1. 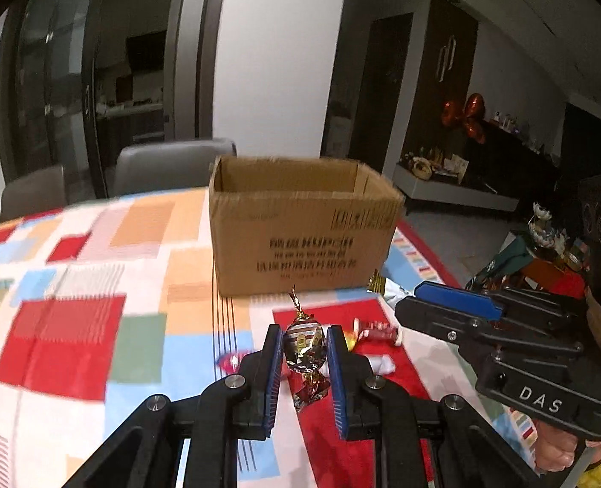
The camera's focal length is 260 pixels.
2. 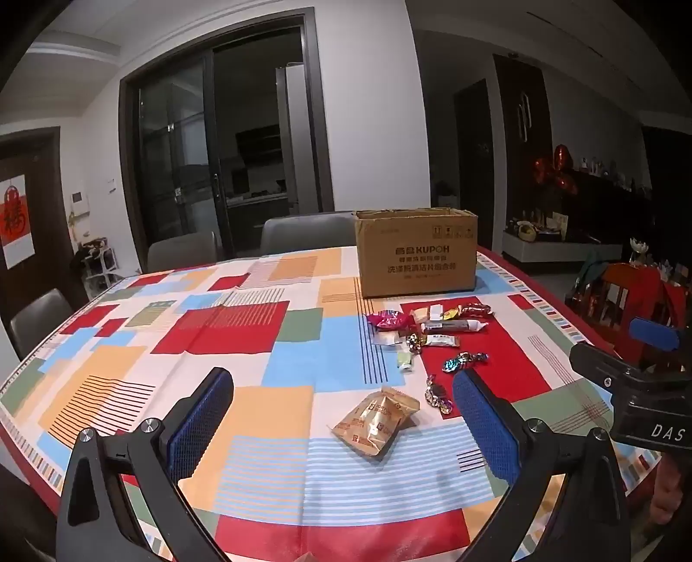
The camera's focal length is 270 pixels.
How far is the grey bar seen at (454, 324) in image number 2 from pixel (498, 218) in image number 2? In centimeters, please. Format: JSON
{"answer_cm": 264.4}

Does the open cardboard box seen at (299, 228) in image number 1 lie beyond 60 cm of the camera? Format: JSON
{"answer": false}

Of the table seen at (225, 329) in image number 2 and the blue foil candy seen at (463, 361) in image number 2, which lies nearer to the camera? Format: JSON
{"answer": "blue foil candy"}

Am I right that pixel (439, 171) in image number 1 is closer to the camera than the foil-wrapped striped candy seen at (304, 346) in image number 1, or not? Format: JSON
{"answer": false}

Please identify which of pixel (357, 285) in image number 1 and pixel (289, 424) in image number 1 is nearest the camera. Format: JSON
{"answer": "pixel (289, 424) in image number 1"}

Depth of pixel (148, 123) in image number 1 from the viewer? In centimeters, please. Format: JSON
{"answer_cm": 257.6}

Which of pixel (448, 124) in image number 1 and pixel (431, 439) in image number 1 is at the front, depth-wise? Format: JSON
{"answer": "pixel (431, 439) in image number 1"}

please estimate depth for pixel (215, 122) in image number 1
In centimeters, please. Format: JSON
{"answer_cm": 119.1}

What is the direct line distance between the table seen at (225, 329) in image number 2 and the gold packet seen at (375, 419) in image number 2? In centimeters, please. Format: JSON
{"answer_cm": 34.1}

